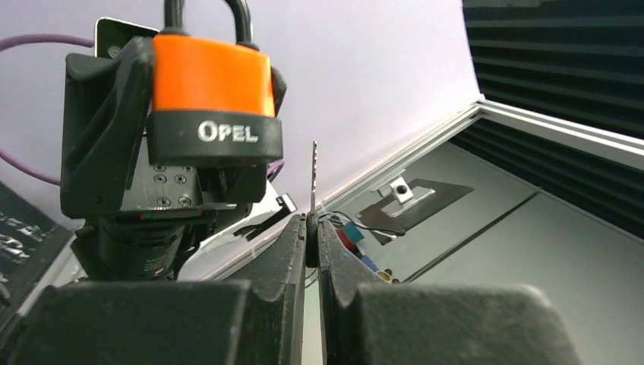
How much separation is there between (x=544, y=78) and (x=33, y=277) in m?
2.937

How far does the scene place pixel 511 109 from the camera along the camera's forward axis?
72.5 cm

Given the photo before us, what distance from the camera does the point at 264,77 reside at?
0.395 ft

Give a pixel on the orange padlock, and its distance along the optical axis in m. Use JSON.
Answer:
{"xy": [209, 95], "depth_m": 0.106}

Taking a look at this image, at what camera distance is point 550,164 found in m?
2.696

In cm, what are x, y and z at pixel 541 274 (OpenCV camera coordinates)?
(167.6, 65.6, 241.0)

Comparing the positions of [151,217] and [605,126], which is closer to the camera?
[151,217]

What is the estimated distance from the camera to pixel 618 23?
1.692 metres

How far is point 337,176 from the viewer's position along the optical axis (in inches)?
31.57

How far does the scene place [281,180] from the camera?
76.5cm

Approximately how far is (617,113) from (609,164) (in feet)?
1.271

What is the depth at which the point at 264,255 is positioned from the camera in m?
0.098

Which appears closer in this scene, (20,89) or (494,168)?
(20,89)

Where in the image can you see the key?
[313, 179]

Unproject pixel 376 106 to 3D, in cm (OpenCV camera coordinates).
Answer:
(13.8, -18.0, 75.1)

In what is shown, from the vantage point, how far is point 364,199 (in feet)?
2.911

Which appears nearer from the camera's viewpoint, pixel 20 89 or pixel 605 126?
pixel 20 89

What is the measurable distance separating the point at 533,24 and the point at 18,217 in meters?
2.765

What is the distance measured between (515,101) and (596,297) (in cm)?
157.9
